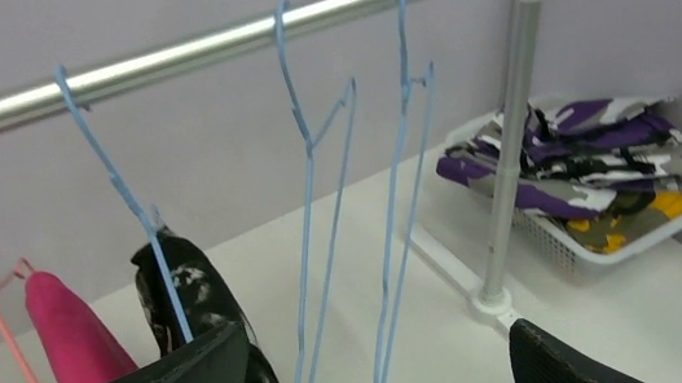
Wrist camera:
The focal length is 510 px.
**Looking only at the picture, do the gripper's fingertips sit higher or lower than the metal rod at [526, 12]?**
In the picture, the gripper's fingertips appear lower than the metal rod at [526, 12].

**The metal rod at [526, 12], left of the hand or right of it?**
From what I can see, right.

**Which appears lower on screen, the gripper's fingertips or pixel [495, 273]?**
The gripper's fingertips are lower in the image.

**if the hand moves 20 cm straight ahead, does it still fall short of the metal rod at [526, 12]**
yes

